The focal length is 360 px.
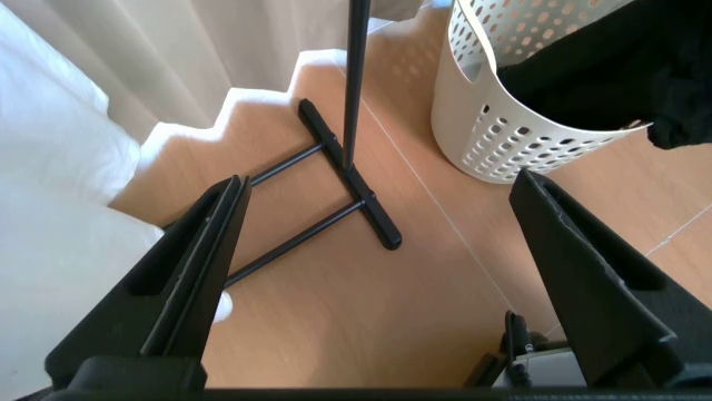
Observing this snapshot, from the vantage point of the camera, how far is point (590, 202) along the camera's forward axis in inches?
33.44

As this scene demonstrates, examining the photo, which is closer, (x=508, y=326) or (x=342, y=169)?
(x=508, y=326)

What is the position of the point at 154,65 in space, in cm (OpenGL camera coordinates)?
(-35.6, 24.1, -63.6)

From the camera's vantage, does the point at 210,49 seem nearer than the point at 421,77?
Yes

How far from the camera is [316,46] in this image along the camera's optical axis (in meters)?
0.906

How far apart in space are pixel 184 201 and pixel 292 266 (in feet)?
0.956

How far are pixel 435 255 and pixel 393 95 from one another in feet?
1.376

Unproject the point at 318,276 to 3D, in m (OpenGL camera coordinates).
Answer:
(-0.076, -0.162, -0.773)

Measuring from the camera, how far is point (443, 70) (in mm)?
661

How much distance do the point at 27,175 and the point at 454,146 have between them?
691 millimetres

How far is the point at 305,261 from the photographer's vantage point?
78.3cm

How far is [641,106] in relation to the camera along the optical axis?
538mm

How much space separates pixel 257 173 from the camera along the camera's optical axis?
2.769 feet

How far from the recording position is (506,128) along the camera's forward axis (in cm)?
59.3

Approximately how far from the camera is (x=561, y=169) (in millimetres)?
874

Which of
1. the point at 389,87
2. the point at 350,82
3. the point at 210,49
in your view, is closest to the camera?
the point at 350,82

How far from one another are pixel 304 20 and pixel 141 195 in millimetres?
547

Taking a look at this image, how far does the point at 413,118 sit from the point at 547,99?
0.302 m

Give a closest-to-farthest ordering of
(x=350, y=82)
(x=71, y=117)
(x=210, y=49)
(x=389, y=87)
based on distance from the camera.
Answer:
(x=71, y=117)
(x=350, y=82)
(x=210, y=49)
(x=389, y=87)

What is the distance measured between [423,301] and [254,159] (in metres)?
0.501

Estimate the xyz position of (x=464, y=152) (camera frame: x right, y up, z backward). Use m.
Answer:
(0.230, 0.102, -0.753)

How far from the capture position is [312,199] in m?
0.827

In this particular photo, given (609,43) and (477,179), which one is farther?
(477,179)
